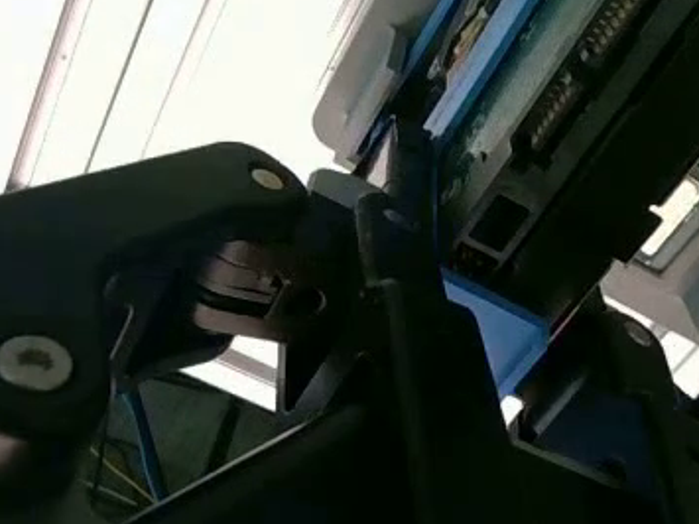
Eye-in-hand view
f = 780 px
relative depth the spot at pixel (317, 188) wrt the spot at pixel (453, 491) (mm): 52
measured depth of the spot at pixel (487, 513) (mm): 73
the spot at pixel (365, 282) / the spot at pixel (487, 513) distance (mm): 39
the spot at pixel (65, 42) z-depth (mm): 267
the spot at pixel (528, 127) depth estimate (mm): 121
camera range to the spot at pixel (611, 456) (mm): 105
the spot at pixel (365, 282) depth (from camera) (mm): 105
